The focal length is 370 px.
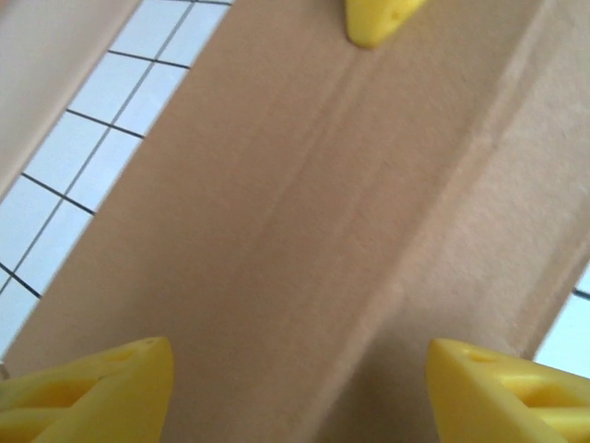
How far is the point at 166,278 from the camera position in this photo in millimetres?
159

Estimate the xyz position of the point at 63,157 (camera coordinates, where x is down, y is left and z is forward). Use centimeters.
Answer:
(-8.1, 28.3, 44.5)

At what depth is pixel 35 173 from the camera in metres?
0.451

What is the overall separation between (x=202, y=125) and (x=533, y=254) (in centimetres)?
14.8

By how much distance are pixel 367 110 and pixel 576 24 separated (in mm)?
76

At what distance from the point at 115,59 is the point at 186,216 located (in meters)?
0.429

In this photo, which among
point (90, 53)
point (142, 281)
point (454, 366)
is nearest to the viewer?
point (454, 366)

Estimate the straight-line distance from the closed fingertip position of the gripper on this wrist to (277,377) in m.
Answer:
0.040

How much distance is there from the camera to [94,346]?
162mm

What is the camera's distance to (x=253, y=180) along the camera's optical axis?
6.23 inches

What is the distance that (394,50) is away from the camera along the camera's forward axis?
0.489ft

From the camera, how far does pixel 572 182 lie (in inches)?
4.64

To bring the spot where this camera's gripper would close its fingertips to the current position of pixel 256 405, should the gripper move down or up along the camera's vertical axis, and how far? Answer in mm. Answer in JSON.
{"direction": "down", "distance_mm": 30}

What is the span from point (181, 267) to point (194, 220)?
22 mm

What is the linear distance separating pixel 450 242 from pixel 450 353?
5.0cm

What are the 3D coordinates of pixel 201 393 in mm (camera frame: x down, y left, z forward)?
(64, 35, 137)

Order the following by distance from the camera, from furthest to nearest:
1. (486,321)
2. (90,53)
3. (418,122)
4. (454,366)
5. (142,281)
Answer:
(90,53) → (142,281) → (418,122) → (486,321) → (454,366)

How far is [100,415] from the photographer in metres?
0.062

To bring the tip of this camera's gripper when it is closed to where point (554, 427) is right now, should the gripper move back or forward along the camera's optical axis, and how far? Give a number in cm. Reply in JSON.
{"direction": "back", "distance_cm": 3.6}

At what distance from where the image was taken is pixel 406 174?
0.436 feet

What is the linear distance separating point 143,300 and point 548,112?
173 mm

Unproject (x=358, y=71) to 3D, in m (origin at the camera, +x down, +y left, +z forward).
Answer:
(-0.064, -0.027, 0.154)

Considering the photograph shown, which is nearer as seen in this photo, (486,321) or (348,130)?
(486,321)

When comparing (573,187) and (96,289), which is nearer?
(573,187)

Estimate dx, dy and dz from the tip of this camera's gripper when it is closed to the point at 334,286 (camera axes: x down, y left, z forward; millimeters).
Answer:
(-12, -13, 37)

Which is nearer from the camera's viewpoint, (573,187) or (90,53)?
(573,187)

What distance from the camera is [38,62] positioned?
46.8 centimetres
